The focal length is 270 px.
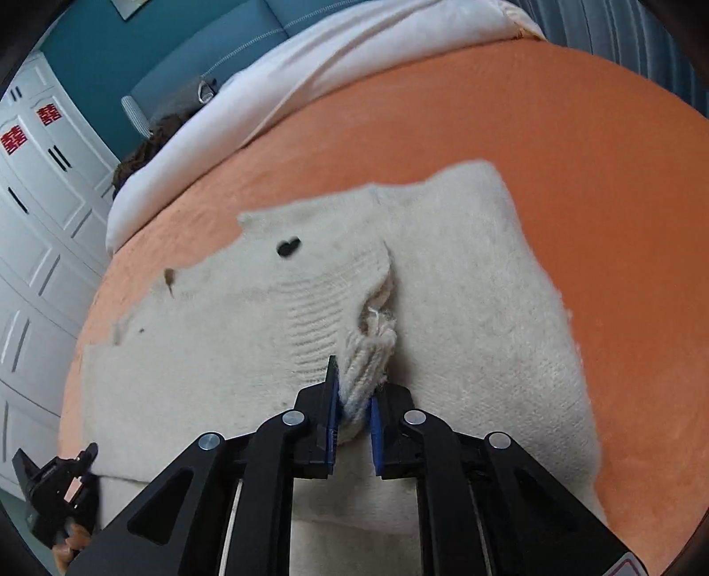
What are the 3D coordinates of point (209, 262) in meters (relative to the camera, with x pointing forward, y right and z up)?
(0.249, -0.151, 0.037)

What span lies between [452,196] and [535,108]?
0.236m

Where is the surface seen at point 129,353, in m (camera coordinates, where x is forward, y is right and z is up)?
(0.244, -0.280, -0.067)

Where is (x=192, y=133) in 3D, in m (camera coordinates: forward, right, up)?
(0.498, -0.413, 0.415)

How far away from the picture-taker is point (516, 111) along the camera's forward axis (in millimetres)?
214

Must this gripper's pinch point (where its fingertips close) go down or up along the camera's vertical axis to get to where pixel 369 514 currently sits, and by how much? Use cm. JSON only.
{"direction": "down", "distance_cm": 4.4}

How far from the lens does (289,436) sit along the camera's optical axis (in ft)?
0.224

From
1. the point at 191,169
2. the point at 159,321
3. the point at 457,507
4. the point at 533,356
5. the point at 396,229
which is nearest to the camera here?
the point at 457,507

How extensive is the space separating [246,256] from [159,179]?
59.7cm

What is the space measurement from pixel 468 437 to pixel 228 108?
73.3 cm

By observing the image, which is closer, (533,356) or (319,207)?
(533,356)

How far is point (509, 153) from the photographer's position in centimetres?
17.9

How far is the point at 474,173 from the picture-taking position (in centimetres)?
14.0

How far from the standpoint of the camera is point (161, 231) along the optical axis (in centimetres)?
45.8

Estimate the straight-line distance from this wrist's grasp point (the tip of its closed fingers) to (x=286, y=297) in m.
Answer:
0.067

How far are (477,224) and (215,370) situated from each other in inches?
7.17

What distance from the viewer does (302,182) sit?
0.900ft

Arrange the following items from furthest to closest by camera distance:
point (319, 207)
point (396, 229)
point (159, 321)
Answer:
point (159, 321) > point (319, 207) > point (396, 229)

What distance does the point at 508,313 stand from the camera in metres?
0.098

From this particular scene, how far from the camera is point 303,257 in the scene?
0.569ft

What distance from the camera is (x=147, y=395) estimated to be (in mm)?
191

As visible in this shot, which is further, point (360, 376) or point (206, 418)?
point (206, 418)

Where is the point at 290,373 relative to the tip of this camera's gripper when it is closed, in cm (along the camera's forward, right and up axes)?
(0.4, -3.5, -0.1)

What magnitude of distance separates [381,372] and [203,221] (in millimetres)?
374

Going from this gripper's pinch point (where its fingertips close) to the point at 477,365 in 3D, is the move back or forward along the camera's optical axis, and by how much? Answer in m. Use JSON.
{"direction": "back", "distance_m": 0.029}

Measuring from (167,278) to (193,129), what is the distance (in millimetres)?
503

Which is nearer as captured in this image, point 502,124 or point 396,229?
point 396,229
